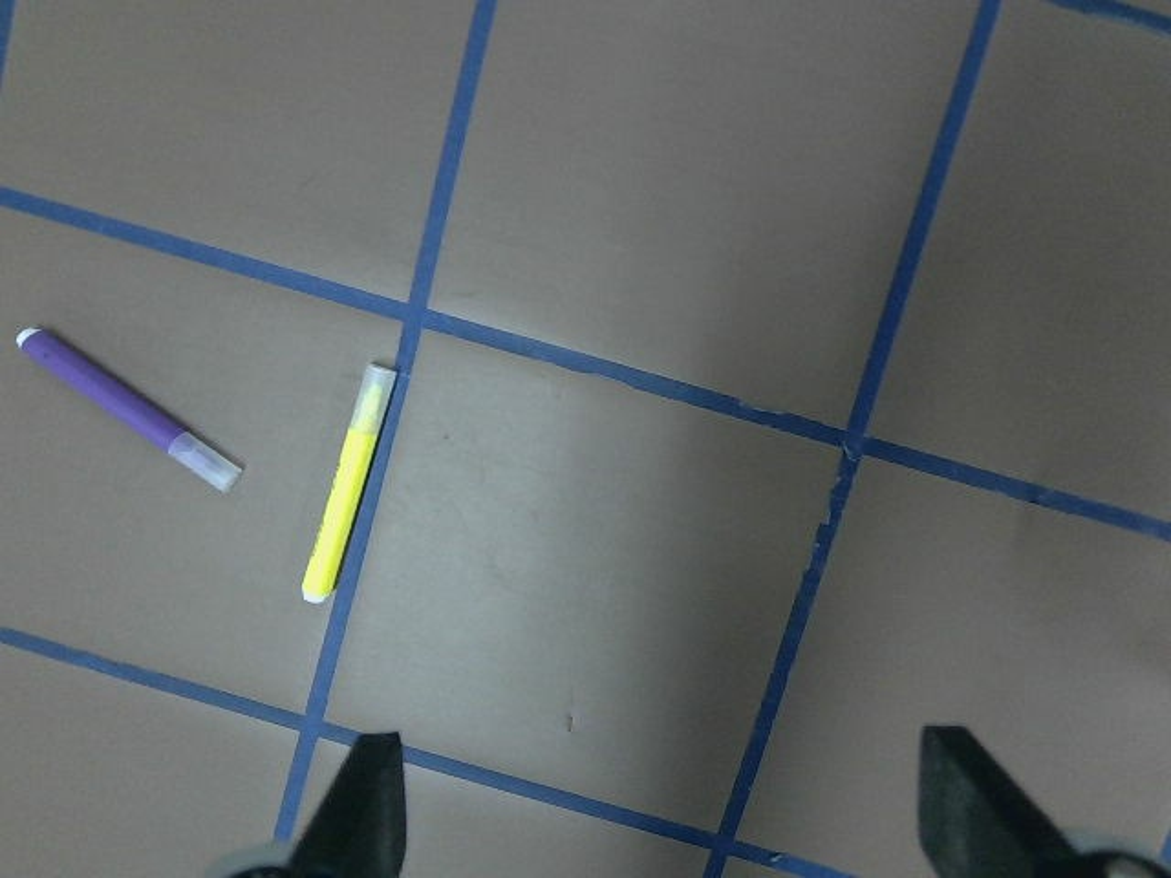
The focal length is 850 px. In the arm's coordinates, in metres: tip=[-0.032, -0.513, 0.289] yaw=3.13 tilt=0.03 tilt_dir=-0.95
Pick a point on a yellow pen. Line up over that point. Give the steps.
Yellow pen: at (376, 388)
Going straight down, the gripper lands at: (628, 499)
Error right in the image ≈ -0.132 m
Error up in the image ≈ 0.063 m
Image right, in the arm's axes = (cos(yaw), sin(yaw)) = (cos(3.13), sin(3.13)) = (-1.000, 0.012)
Image up, in the arm's axes = (-sin(yaw), cos(yaw)) = (-0.012, -1.000)
Move = error right × image right + error up × image up = -0.132 × (-1.000, 0.012) + 0.063 × (-0.012, -1.000) = (0.131, -0.065) m
New position = tip + move = (-0.032, -0.513) + (0.131, -0.065) = (0.099, -0.578) m
Length of the move = √(0.131² + (-0.065)²) = 0.146 m
Lined up before moving (within 0.02 m)? 0.146 ≥ 0.02, so no
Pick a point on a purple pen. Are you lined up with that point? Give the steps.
Purple pen: at (39, 342)
Going straight down, the gripper lands at: (628, 499)
Error right in the image ≈ -0.307 m
Error up in the image ≈ 0.091 m
Image right, in the arm's axes = (cos(yaw), sin(yaw)) = (cos(3.13), sin(3.13)) = (-1.000, 0.012)
Image up, in the arm's axes = (-sin(yaw), cos(yaw)) = (-0.012, -1.000)
Move = error right × image right + error up × image up = -0.307 × (-1.000, 0.012) + 0.091 × (-0.012, -1.000) = (0.306, -0.095) m
New position = tip + move = (-0.032, -0.513) + (0.306, -0.095) = (0.274, -0.608) m
Length of the move = √(0.306² + (-0.095)²) = 0.320 m
Lined up (within 0.02 m)? 0.320 ≥ 0.02, so no
